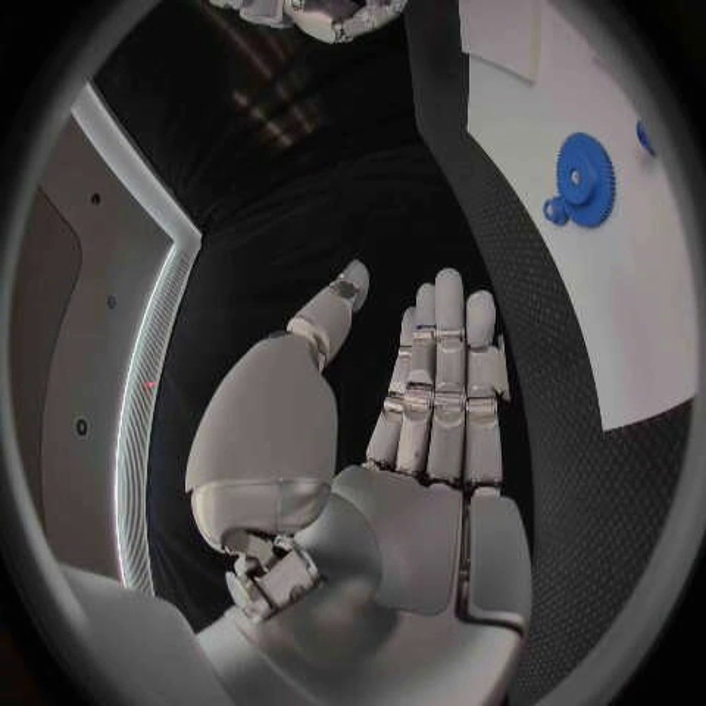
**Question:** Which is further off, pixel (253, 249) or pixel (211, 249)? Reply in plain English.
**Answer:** Pixel (211, 249) sits farther back.

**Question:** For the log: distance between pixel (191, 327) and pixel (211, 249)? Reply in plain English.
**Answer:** Straight line: 1.9 feet.

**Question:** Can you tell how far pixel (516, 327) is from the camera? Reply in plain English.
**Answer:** 0.8 feet.

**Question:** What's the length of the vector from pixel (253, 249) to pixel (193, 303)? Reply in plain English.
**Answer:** About 2.2 feet.

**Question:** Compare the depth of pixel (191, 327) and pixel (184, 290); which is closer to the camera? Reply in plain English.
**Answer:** That's pixel (191, 327).

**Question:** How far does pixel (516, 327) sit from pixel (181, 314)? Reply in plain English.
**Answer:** That's roughly 6.6 feet.

